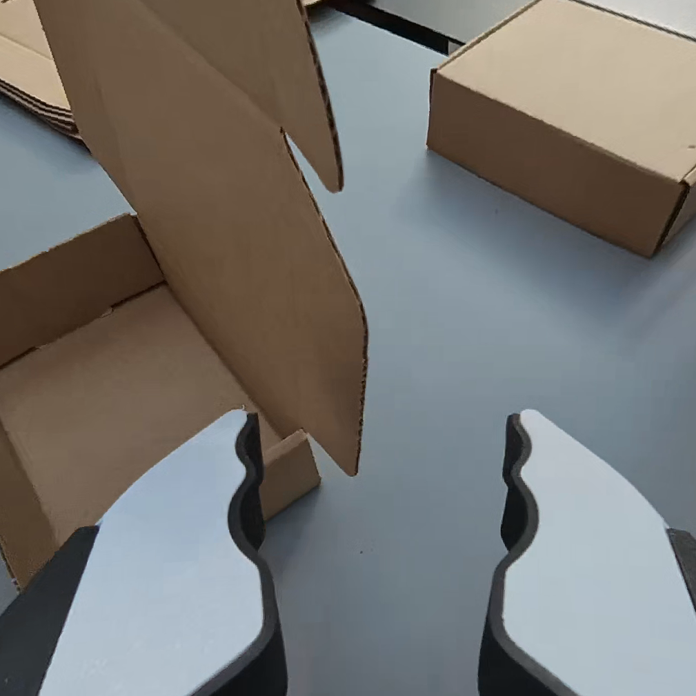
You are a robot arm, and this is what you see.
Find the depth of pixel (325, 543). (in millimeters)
That's 210 millimeters.
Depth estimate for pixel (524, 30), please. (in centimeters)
Estimated at 34.7 centimeters.
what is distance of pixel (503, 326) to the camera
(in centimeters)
26.9 centimeters, roughly.
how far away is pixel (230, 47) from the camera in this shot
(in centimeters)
Its depth is about 12.1 centimeters.
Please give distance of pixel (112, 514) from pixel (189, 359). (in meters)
Roughly 0.187 meters in a straight line.
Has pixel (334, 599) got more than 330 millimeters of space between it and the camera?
Nope.
